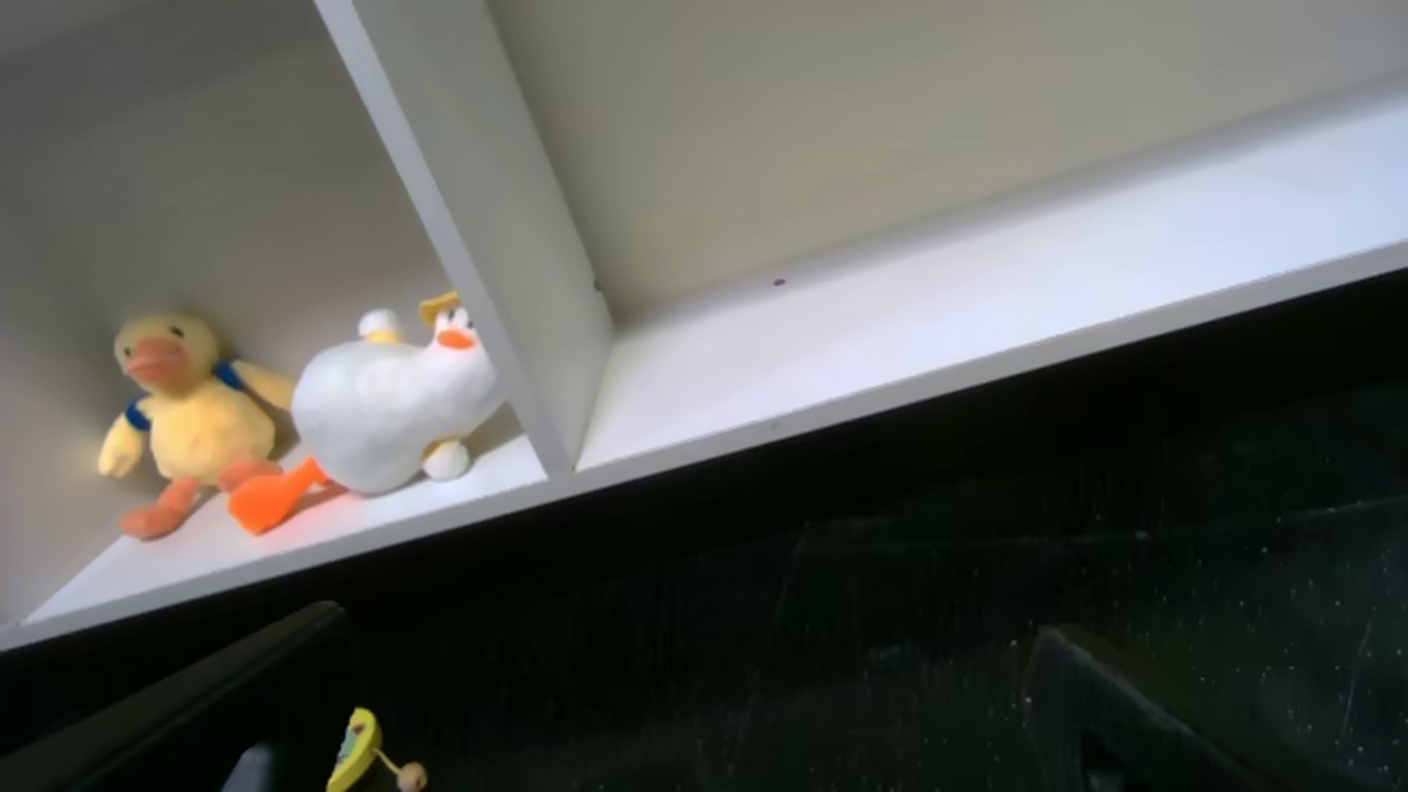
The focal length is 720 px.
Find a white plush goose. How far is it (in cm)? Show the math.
Pixel: (388, 419)
Edges: (337, 347), (378, 493)
Size in the image = sqrt((378 - 337)^2 + (493 - 347)^2) = 152 px
True size: about 7.2 cm
Depth = focal length * true size / size in the image = 720 * 7.2 / 152 = 34.1 cm
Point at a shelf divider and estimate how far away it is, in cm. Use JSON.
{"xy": [476, 221], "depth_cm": 28.0}
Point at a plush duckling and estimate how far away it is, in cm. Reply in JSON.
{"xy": [190, 408], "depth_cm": 41.3}
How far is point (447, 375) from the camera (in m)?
0.323
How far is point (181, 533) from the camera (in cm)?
38.5
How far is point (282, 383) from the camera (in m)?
0.446
